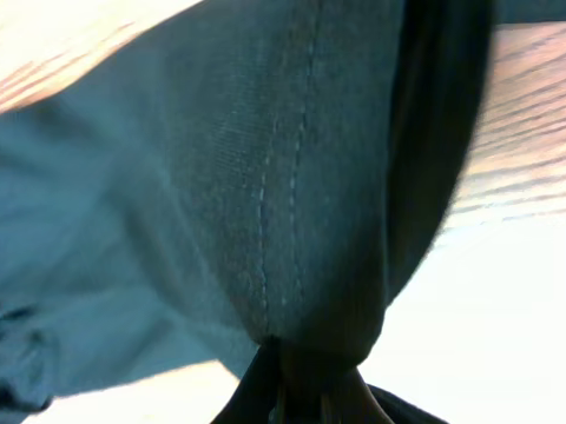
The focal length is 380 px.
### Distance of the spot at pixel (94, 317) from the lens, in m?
The spot at pixel (94, 317) is at a depth of 0.326 m.

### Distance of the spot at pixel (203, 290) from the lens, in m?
The spot at pixel (203, 290) is at a depth of 0.271 m.

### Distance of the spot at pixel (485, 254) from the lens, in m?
The spot at pixel (485, 254) is at a depth of 0.198 m.

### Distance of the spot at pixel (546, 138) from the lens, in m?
The spot at pixel (546, 138) is at a depth of 0.164 m.

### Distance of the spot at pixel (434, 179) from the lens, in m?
The spot at pixel (434, 179) is at a depth of 0.192 m.

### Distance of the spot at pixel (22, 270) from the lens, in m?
The spot at pixel (22, 270) is at a depth of 0.322 m.

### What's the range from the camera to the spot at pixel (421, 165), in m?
The depth of the spot at pixel (421, 165) is 0.193 m.

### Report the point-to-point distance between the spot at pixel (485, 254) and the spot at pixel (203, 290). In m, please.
Between the spot at pixel (485, 254) and the spot at pixel (203, 290), the distance is 0.182 m.

